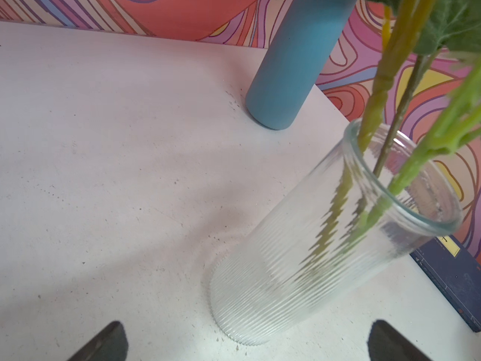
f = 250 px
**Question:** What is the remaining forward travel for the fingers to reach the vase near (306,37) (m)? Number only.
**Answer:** 0.336

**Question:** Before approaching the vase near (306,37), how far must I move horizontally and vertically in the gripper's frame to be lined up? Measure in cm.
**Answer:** right 8.5, then up 11.2

